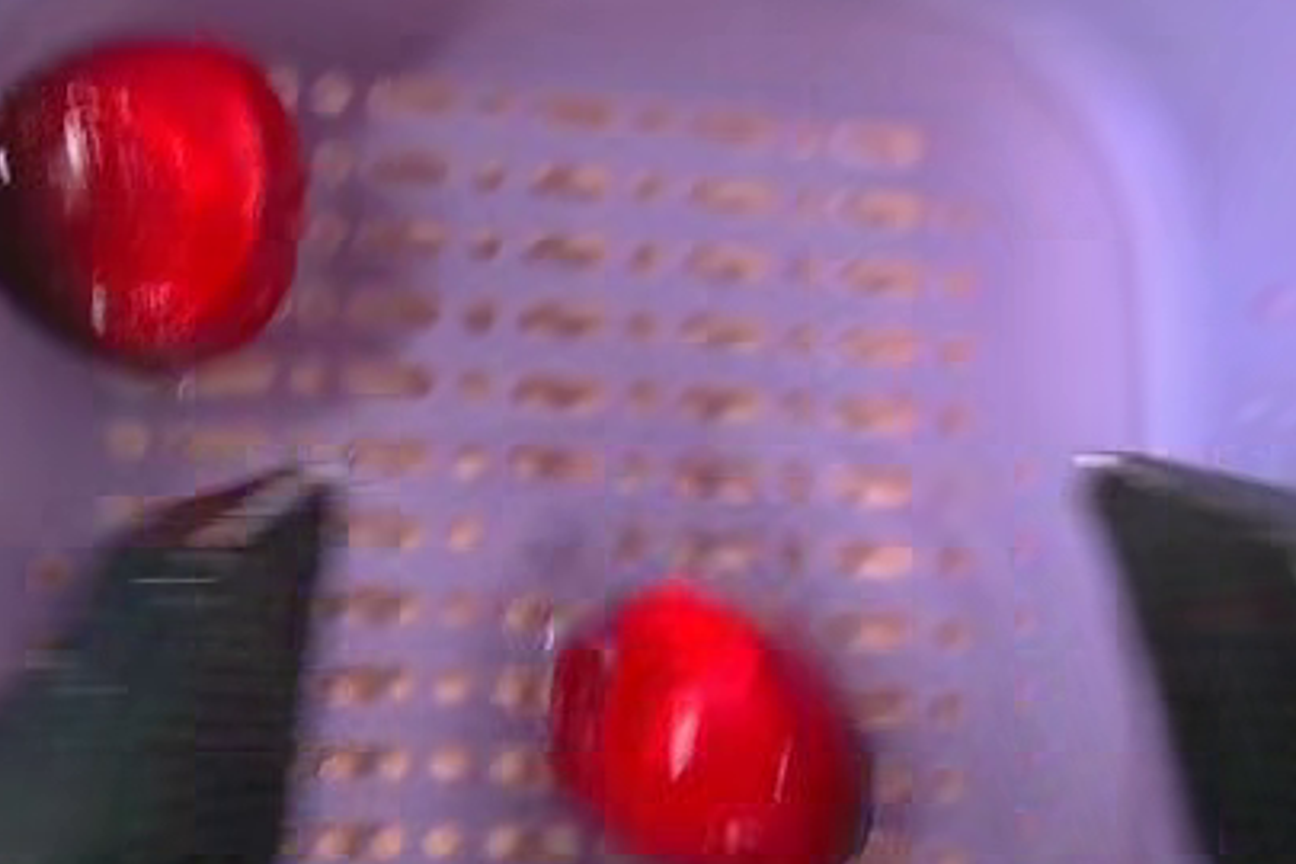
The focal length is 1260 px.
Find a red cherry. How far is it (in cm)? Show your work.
Position in the image: (702, 737)
Endpoints: (568, 646), (852, 854)
Apparent size = sqrt((852 - 568)^2 + (854 - 646)^2) = 352 px
Real size ≈ 3.3 cm
Distance from the camera = focal length * real size / apparent size = 1260 * 3.3 / 352 = 11.8 cm
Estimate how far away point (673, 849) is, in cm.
11.1
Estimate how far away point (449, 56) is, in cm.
13.3
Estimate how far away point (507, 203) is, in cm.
13.3
